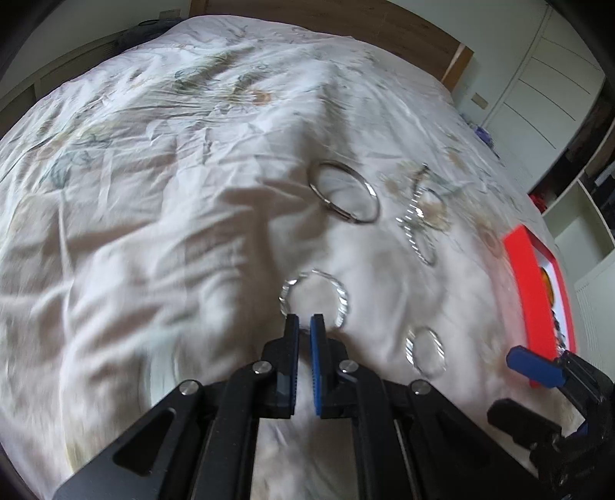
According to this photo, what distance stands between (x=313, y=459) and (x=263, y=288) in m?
0.099

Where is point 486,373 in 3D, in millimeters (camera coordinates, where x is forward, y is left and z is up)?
(136, -152, -96)

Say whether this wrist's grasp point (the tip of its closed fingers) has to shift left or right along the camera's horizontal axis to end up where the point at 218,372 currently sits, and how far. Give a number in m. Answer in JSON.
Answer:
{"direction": "left", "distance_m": 0.038}

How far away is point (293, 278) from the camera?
0.140m

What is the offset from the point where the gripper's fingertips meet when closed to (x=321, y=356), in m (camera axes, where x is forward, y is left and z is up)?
(-0.046, -0.007, -0.002)

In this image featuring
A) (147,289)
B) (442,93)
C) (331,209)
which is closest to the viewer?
(147,289)

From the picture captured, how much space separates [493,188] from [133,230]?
0.555m

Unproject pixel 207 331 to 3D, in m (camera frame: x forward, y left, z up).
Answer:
(0.096, 0.043, -0.032)

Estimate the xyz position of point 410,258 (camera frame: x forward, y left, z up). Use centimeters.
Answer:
(17.8, -8.6, 0.0)

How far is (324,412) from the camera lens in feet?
0.216

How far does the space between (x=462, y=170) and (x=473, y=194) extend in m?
0.080

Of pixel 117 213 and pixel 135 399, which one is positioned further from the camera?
pixel 117 213

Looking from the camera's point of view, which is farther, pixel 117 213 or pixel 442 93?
pixel 442 93

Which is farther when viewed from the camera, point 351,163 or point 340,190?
point 351,163

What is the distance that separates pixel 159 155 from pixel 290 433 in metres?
0.206

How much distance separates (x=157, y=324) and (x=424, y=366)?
160mm

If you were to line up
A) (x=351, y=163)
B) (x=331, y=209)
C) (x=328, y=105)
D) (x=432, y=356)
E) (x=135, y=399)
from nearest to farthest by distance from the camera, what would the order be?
(x=135, y=399) → (x=432, y=356) → (x=331, y=209) → (x=351, y=163) → (x=328, y=105)

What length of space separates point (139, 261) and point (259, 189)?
0.081 meters

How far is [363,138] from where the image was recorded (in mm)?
259

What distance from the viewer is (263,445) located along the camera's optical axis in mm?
90

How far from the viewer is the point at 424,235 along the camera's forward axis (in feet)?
0.655

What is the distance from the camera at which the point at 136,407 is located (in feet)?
0.224

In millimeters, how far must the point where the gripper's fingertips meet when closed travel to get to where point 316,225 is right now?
66

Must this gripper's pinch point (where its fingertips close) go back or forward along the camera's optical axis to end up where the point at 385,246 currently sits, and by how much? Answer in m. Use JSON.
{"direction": "forward", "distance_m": 0.043}

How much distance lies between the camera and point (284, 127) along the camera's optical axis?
0.597 feet

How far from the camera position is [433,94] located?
0.830 meters

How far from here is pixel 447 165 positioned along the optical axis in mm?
309
